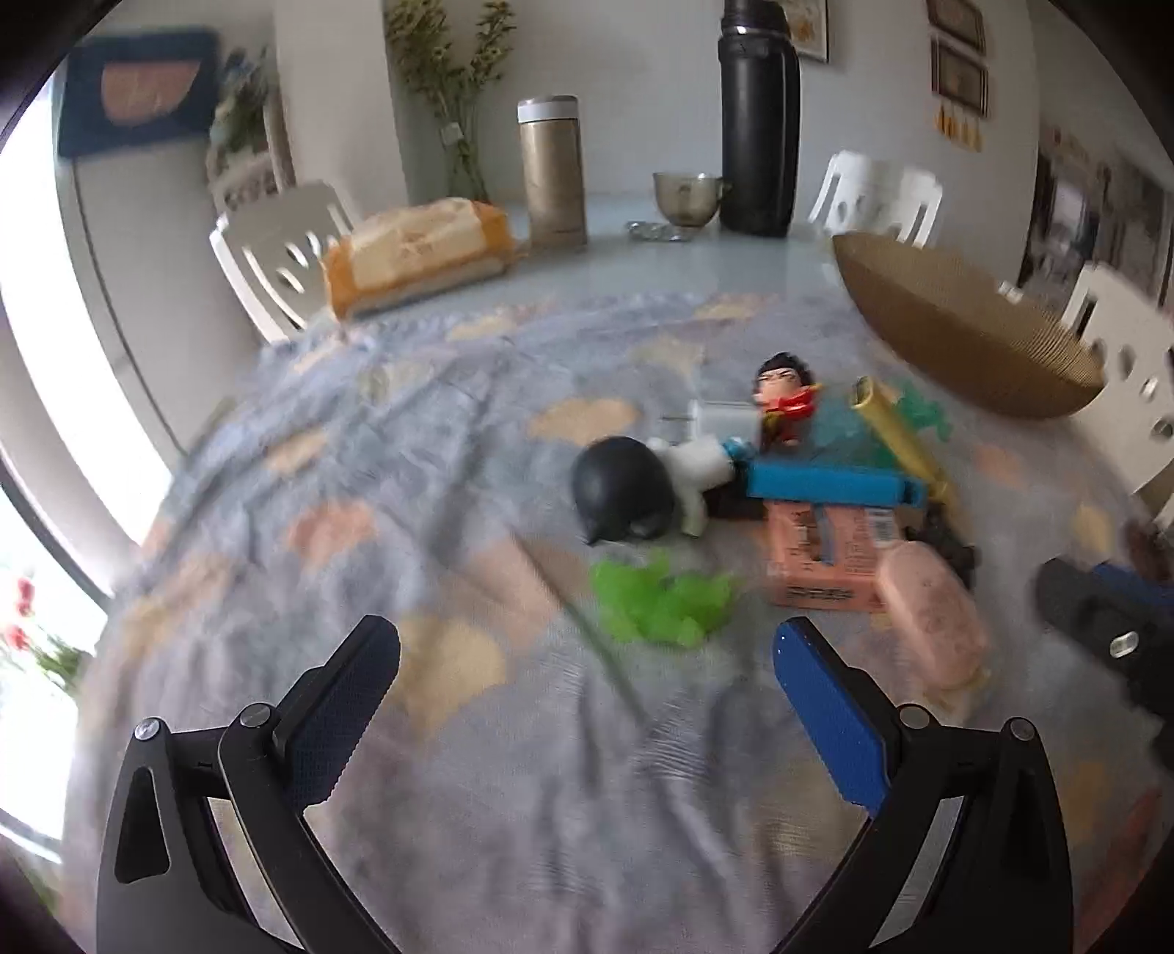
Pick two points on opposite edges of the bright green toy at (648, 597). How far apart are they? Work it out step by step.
Real span: about 4.5 cm
Edge pixels: (593, 592), (729, 605)
Span in the image = sqrt((729 - 593)^2 + (605 - 592)^2) = 137 px
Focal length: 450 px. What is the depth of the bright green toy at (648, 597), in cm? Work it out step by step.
Distance = focal length * real span / span in the image = 450 * 4.5 / 137 = 14.8 cm
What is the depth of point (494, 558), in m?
0.173
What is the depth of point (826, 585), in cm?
13.7
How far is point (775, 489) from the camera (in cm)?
15.6
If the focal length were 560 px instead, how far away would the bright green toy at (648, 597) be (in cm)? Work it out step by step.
Distance = focal length * real span / span in the image = 560 * 4.5 / 137 = 18.4 cm
